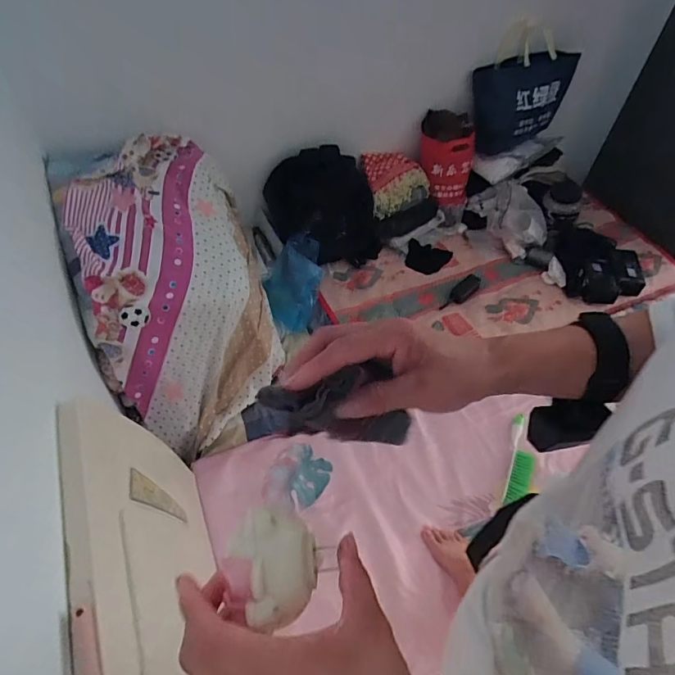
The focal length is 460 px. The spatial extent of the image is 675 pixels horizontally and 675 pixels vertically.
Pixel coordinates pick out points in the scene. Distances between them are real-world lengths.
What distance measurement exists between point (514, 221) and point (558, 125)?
0.601 meters

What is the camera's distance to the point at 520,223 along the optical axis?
1.969m

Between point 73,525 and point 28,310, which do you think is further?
point 28,310

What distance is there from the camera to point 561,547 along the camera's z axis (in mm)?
293

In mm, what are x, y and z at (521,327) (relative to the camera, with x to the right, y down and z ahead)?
(674, -38, 1679)

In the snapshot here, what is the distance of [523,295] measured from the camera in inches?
72.68

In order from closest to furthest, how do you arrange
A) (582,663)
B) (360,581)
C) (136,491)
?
1. (582,663)
2. (360,581)
3. (136,491)

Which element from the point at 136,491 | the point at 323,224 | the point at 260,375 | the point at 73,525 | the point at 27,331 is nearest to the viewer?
the point at 73,525

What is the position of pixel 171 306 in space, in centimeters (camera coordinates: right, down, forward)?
(-42.6, -7.9, 117.7)

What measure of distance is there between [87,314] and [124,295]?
105 millimetres

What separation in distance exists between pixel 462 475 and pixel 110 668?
986 millimetres

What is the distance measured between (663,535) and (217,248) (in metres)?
1.239

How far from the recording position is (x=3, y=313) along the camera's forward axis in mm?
1078

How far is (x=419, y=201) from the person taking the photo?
6.412 feet

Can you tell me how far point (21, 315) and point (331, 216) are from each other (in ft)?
3.536

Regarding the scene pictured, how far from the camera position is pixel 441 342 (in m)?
0.318

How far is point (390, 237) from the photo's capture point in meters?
1.931

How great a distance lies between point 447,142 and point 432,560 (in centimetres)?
153.6

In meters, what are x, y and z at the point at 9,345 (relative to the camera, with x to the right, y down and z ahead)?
(-0.773, 0.018, 1.081)

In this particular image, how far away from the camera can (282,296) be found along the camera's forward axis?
5.198 ft

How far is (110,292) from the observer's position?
114.6 cm

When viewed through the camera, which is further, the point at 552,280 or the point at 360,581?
the point at 552,280

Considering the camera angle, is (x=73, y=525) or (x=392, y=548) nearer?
(x=73, y=525)
